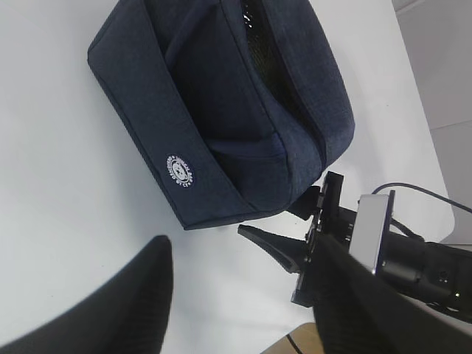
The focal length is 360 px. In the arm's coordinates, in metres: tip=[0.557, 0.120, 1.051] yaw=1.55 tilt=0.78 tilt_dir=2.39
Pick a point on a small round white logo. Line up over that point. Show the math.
Small round white logo: pixel (181, 173)
Where the gripper would land: (76, 240)
Error right in the image ≈ 0.076 m
Error up in the image ≈ 0.065 m
Image right, in the arm's axes = (cos(yaw), sin(yaw)) = (cos(1.55), sin(1.55)) = (0.021, 1.000)
Image up, in the arm's axes = (-sin(yaw), cos(yaw)) = (-1.000, 0.021)
Move = error right × image right + error up × image up = 0.076 × (0.021, 1.000) + 0.065 × (-1.000, 0.021) = (-0.063, 0.077) m
Goal = tip + move = (0.557, 0.120) + (-0.063, 0.077) = (0.494, 0.197) m
Length of the move = √((-0.063)² + 0.077²) = 0.099 m
Lined up to begin with (within 0.02 m)? 0.099 ≥ 0.02, so no
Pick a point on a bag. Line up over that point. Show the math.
Bag: pixel (225, 90)
Where the gripper would land: (76, 240)
Error right in the image ≈ 0.068 m
Error up in the image ≈ 0.116 m
Image right, in the arm's axes = (cos(yaw), sin(yaw)) = (cos(1.55), sin(1.55)) = (0.021, 1.000)
Image up, in the arm's axes = (-sin(yaw), cos(yaw)) = (-1.000, 0.021)
Move = error right × image right + error up × image up = 0.068 × (0.021, 1.000) + 0.116 × (-1.000, 0.021) = (-0.115, 0.070) m
Goal = tip + move = (0.557, 0.120) + (-0.115, 0.070) = (0.442, 0.190) m
Length of the move = √((-0.115)² + 0.070²) = 0.135 m
Lined up to begin with (within 0.02 m)? 0.135 ≥ 0.02, so no
